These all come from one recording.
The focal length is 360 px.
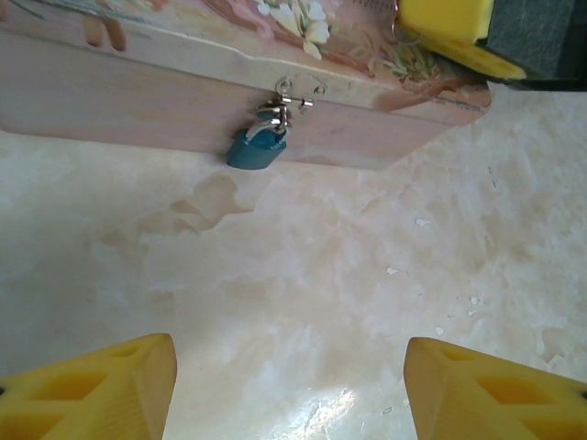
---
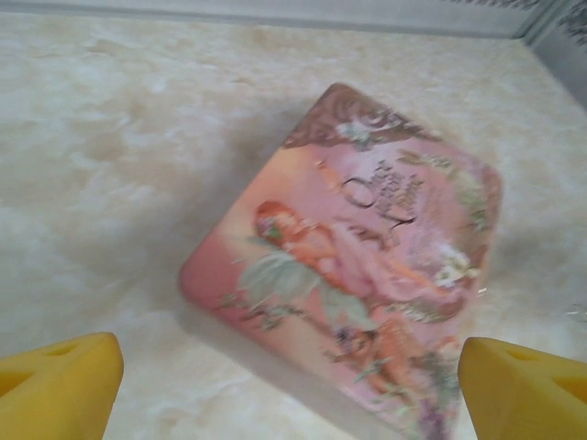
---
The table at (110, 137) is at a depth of 34 centimetres.
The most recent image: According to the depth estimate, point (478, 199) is 30 centimetres from the camera.
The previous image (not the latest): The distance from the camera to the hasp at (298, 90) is 15 centimetres.
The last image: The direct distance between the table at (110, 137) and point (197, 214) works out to 12 centimetres.
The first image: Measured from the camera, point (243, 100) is 15 centimetres away.
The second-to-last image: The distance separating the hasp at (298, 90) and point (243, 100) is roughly 2 centimetres.
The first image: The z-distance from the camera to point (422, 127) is 20 centimetres.
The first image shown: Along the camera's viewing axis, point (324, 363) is 20 centimetres out.
